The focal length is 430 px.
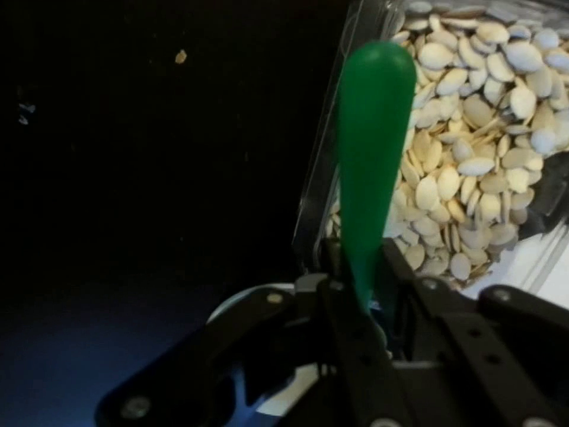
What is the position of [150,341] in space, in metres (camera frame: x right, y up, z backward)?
(-0.116, -0.111, -0.375)

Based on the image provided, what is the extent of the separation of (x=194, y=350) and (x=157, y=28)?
224 mm

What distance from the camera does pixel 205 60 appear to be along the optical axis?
0.269 meters

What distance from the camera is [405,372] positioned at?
9.3cm

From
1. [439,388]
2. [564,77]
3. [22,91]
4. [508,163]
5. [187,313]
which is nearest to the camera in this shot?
[439,388]

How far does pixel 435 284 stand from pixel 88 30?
250 millimetres

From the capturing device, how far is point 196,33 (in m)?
0.262

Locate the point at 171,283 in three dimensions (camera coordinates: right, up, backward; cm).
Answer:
(-9.0, -5.6, -34.7)

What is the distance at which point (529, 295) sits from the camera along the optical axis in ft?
0.399

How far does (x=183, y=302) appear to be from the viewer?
1.163 ft

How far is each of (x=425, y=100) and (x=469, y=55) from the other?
3.0cm

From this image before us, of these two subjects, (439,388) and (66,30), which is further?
(66,30)

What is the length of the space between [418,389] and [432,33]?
0.184 metres

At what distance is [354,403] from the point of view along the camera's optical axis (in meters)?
0.074

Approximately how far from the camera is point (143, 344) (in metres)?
0.377

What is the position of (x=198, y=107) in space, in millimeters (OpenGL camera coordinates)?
(-56, 69, -282)

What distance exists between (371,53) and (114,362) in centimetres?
37.2

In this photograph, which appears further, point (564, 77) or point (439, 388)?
point (564, 77)

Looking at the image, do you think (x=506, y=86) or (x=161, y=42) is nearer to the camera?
(x=506, y=86)

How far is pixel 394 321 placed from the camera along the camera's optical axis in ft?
0.459

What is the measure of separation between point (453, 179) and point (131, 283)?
252 millimetres

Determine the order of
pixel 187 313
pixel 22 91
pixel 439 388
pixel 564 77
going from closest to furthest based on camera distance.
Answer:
pixel 439 388 < pixel 564 77 < pixel 22 91 < pixel 187 313

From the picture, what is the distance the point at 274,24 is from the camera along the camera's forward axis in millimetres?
258
